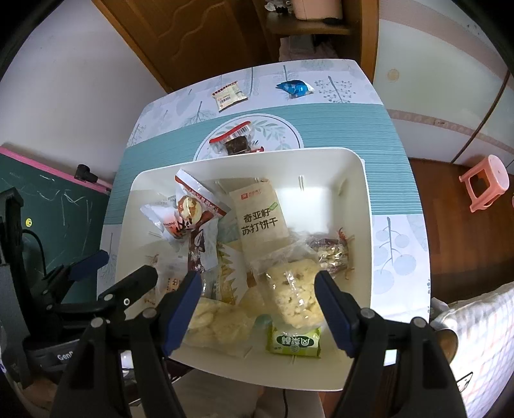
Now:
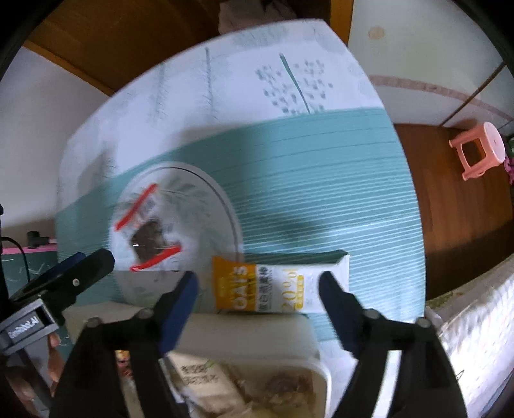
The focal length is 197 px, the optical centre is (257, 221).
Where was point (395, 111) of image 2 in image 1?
[410, 145]
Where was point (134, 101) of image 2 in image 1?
[230, 83]
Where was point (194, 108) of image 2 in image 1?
[278, 92]
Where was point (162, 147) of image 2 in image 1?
[255, 107]
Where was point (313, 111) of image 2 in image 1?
[344, 102]
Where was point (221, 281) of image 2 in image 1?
hidden
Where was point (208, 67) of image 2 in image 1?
[285, 75]
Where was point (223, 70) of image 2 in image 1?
[295, 78]
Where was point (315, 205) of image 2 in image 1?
[344, 138]
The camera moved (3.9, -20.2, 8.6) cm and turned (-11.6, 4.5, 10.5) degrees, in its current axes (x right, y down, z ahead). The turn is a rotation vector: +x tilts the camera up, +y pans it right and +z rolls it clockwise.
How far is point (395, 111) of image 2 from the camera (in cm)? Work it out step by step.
Same point in image 1: (410, 145)
Lens distortion: too large to triangulate
Estimated depth ≈ 62.9 cm
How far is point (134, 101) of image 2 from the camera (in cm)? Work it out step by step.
Same point in image 1: (230, 83)
Lens distortion: too large to triangulate
Estimated depth ≈ 23.7 cm
